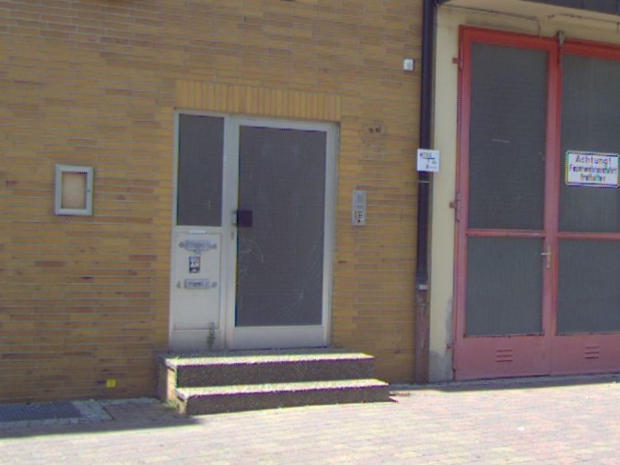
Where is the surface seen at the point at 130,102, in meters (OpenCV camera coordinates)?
(-1.53, -1.06, 8.00)

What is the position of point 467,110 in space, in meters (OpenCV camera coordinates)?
(1.58, -1.18, 9.38)

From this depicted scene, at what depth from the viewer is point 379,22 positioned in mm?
9025

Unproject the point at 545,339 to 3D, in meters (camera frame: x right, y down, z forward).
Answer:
(2.50, 1.09, 9.93)

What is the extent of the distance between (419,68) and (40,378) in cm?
445

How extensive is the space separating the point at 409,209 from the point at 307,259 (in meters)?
1.15

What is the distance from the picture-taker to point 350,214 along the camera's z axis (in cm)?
889

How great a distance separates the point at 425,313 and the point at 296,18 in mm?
3021

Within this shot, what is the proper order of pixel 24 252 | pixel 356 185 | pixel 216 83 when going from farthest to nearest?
pixel 356 185 > pixel 216 83 > pixel 24 252

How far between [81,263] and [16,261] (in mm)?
523

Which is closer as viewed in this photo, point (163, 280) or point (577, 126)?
point (163, 280)

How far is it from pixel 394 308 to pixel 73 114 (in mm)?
3502

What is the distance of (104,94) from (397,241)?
10.2 feet

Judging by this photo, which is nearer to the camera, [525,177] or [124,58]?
[124,58]

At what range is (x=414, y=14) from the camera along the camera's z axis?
30.2 feet

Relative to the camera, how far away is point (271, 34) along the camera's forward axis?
27.9ft

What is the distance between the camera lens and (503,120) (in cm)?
959

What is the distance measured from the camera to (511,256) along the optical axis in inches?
382

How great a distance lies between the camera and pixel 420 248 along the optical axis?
903 centimetres

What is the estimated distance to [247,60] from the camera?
8.43 m

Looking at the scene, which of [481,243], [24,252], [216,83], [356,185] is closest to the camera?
[24,252]

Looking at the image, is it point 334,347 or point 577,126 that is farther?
point 577,126

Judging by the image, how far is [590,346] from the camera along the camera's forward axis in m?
10.2
